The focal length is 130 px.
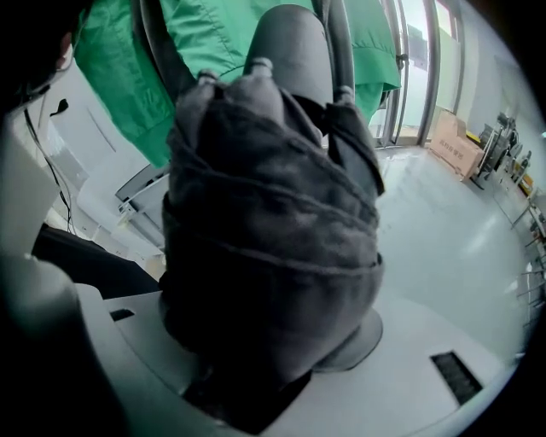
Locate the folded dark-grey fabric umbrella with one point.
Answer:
[273,231]

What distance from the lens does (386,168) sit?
3.249 feet
